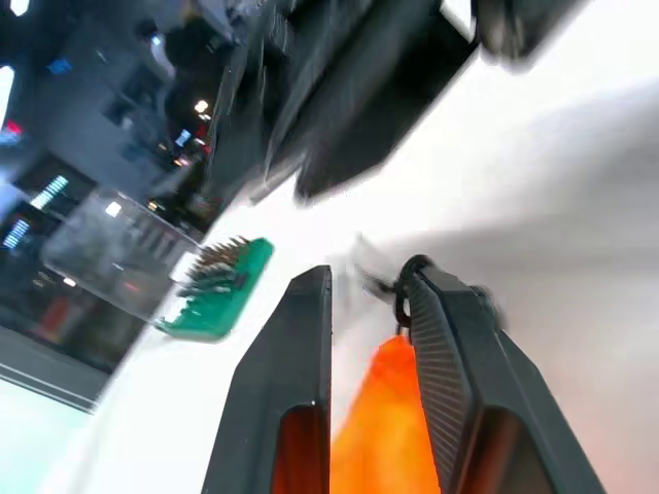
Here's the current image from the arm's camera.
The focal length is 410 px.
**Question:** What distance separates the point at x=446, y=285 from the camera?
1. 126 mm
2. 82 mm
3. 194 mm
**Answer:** 2.

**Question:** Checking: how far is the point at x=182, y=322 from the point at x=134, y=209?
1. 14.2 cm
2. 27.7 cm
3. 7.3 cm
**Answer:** 1.

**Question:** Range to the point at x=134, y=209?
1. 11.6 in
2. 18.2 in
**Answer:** 2.

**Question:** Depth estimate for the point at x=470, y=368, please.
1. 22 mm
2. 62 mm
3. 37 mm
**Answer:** 2.

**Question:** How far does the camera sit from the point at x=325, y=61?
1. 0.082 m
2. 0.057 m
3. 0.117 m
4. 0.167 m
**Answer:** 1.

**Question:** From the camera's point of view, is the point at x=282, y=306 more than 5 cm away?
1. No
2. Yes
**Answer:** 2.

